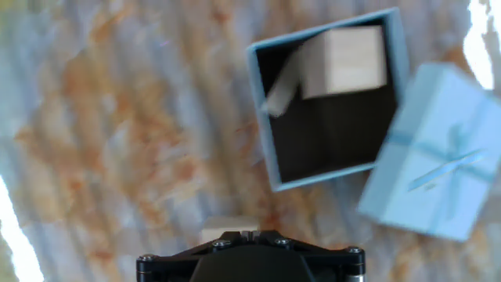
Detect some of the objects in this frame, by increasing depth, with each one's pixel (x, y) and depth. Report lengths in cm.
light blue box lid: [435, 170]; 35.3 cm
white block: [348, 59]; 35.8 cm
white block: [213, 227]; 39.4 cm
white block: [283, 90]; 41.1 cm
open light blue box: [318, 139]; 42.3 cm

